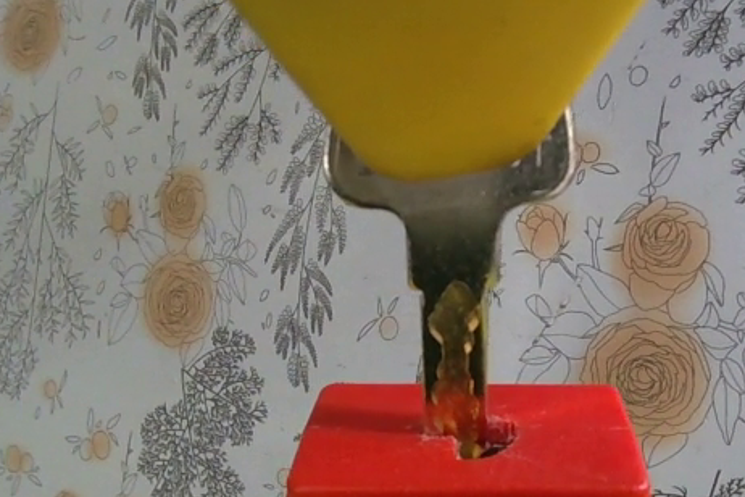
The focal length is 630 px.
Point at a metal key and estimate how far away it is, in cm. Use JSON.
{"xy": [452, 215], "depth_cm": 6.1}
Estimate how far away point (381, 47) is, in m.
0.04
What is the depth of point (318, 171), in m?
0.24
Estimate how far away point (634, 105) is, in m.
0.20
